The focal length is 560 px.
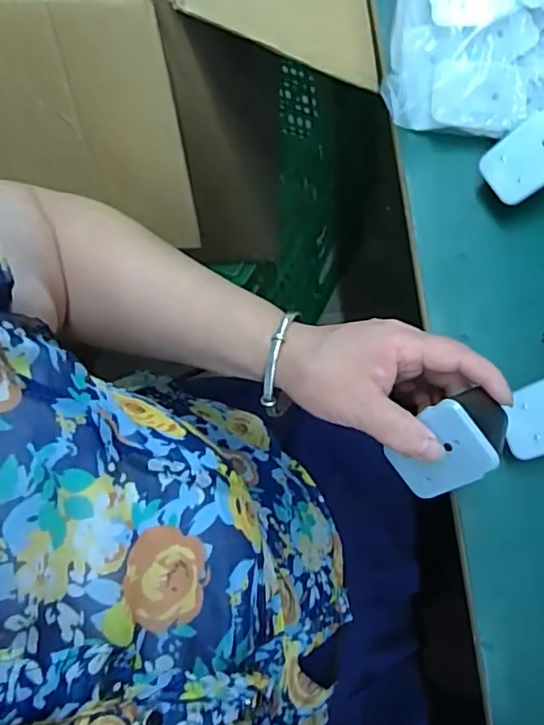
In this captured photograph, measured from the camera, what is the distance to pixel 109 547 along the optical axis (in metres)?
0.243

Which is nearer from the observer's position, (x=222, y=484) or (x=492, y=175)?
(x=222, y=484)

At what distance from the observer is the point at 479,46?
380mm

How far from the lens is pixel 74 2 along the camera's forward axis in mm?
423

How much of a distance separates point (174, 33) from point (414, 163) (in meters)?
0.192

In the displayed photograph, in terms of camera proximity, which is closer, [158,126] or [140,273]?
[140,273]

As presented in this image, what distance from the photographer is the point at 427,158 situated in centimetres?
41.8

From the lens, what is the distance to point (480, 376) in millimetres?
288

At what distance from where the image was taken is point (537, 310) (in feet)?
1.219

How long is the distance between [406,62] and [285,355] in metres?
0.252

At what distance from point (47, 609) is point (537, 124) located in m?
0.398

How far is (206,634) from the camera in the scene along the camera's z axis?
0.870ft

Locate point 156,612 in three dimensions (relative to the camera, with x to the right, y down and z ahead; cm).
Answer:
(-4.3, 10.7, 25.3)

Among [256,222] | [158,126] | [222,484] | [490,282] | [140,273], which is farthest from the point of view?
[256,222]

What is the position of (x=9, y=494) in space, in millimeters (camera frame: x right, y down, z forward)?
(-85, 47, 223)

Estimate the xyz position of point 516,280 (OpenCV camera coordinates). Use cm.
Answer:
(18.5, -6.0, 38.1)

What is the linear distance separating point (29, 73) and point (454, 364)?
36.5cm

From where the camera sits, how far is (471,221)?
40.3 cm

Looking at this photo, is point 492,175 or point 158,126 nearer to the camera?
point 492,175

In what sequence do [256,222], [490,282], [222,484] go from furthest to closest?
[256,222], [490,282], [222,484]

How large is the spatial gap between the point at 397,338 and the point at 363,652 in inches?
11.82

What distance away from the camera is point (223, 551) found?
0.931 feet

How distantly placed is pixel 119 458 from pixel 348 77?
14.57 inches
